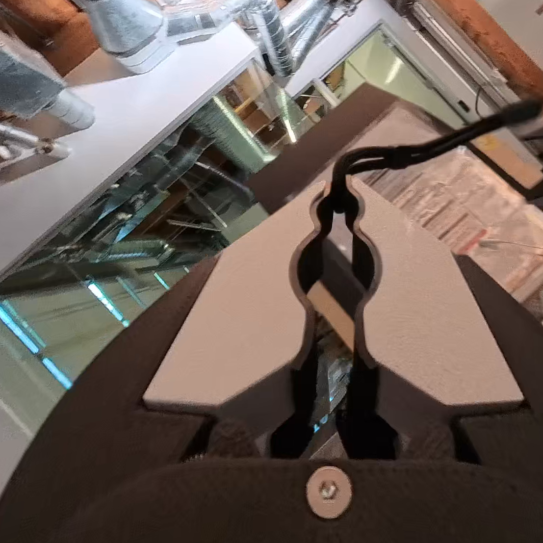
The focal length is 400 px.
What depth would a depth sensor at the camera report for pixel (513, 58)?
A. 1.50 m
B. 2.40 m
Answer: B. 2.40 m
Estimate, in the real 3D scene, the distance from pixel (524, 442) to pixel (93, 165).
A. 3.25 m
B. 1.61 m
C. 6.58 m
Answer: A. 3.25 m
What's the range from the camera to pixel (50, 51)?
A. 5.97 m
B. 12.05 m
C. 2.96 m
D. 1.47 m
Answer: C. 2.96 m
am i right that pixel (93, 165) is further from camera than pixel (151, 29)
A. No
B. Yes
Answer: B. Yes
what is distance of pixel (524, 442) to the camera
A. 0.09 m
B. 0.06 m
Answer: B. 0.06 m
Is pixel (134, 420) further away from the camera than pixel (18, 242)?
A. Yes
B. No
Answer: B. No
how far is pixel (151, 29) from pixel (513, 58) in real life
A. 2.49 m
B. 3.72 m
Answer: A. 2.49 m
